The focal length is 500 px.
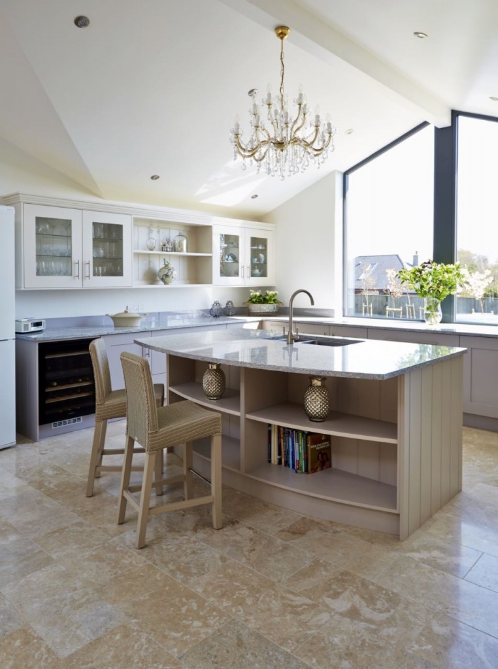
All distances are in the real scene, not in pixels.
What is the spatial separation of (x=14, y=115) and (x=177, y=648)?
4045mm

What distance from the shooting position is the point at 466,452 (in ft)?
12.6

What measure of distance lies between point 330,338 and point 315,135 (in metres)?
1.44

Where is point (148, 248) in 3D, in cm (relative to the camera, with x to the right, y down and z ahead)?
(-112, -96, 554)

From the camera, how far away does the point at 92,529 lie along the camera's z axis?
2613 millimetres

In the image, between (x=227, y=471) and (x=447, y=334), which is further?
(x=447, y=334)

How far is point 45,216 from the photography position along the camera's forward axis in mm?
4383

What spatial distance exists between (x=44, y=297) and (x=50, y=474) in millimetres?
1963

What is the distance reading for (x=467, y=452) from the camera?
3.84 m

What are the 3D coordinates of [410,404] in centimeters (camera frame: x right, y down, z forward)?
(79, 34, 243)

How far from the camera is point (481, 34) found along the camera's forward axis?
3.07m

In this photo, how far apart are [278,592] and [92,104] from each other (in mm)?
3632

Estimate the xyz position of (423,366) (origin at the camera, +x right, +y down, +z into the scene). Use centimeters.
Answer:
(89, 16, 252)

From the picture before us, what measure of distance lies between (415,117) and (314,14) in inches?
89.0

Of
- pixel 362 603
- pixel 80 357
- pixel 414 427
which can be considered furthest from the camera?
pixel 80 357

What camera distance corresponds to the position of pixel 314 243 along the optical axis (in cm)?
631

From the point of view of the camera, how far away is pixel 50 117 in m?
3.95

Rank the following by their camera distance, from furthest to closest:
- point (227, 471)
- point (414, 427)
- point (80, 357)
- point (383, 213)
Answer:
point (383, 213) → point (80, 357) → point (227, 471) → point (414, 427)

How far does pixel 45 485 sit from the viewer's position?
10.5 ft

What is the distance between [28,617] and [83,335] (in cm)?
271

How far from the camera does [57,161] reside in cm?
459

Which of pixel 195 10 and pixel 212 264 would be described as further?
pixel 212 264

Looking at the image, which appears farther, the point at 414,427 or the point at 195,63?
the point at 195,63
